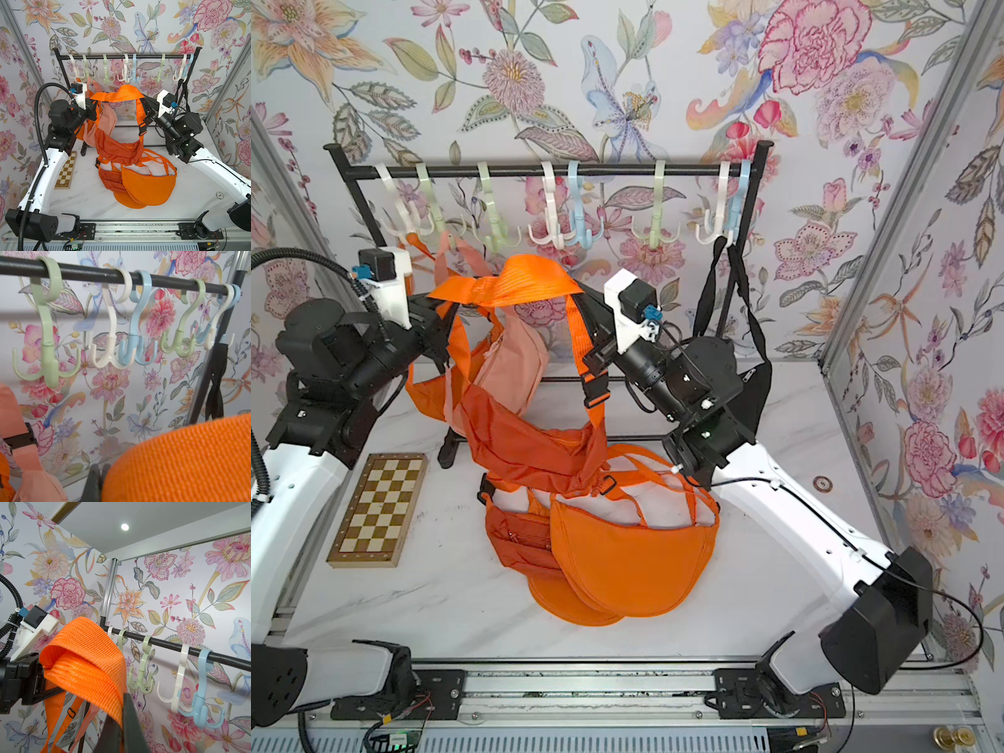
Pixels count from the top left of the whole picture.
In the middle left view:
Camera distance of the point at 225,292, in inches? Approx. 15.5 in
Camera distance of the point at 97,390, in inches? Approx. 23.1 in
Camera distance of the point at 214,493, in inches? Approx. 2.3 in
